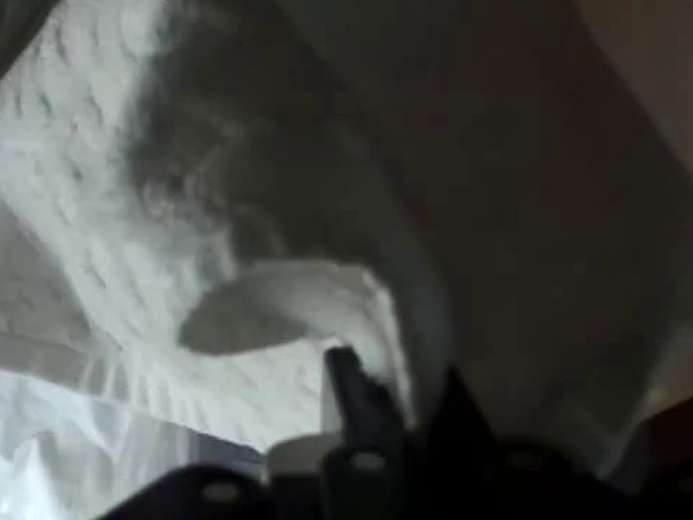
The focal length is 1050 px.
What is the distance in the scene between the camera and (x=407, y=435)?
0.473 ft

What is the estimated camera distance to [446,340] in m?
0.157

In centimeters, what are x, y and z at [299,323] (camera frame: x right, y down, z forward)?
(-0.8, 1.0, 16.7)

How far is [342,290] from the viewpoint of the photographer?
16.0 cm

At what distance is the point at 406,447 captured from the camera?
14.0 centimetres

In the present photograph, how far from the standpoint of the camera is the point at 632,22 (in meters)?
0.448

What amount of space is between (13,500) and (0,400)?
0.046 m

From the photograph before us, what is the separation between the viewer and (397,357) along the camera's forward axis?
0.501 ft

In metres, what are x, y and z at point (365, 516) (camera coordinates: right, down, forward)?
(0.002, 0.029, 0.117)

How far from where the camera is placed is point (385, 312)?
0.509 ft

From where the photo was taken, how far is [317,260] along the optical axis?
160 mm

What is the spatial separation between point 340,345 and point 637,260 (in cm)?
6.5

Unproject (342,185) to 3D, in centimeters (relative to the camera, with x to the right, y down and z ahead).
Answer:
(-0.1, -1.2, 16.7)

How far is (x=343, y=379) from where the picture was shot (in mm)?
157
